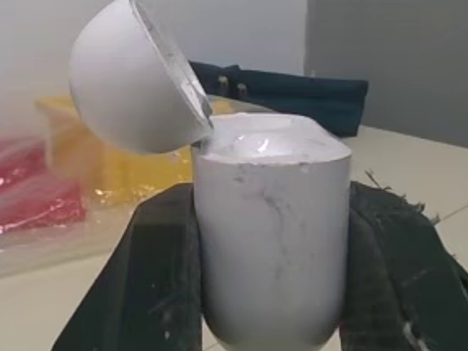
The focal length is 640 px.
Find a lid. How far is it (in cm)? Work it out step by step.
Pixel: (137, 92)
Edges: (90, 23), (174, 149)
Size in pixels = √((174 − 90)² + (149 − 23)²) = 151 px
True size ≈ 1.9 cm
Distance = focal length × true size ÷ size in pixels = 640 × 1.9 ÷ 151 = 8.1 cm
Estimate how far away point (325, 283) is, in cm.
7.9
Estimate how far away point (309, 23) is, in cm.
96.3
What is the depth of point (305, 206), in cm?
7.6
